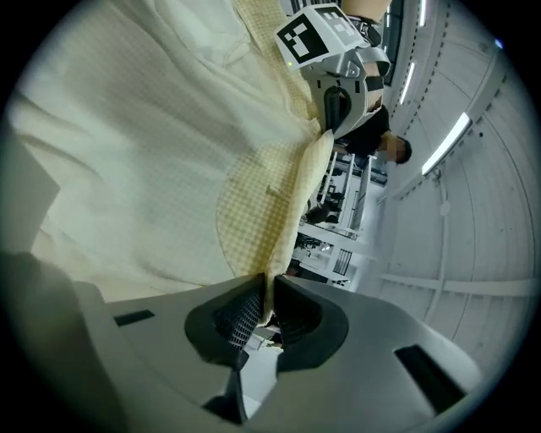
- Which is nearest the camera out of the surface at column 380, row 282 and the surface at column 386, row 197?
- The surface at column 380, row 282.
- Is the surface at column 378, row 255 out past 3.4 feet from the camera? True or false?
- True.
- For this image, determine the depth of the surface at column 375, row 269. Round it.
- 7 feet.
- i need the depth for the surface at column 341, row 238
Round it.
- 9 feet.
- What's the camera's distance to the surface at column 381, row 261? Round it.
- 7 feet.
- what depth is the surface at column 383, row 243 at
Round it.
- 7 feet.
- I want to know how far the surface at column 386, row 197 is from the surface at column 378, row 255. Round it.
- 5 feet.
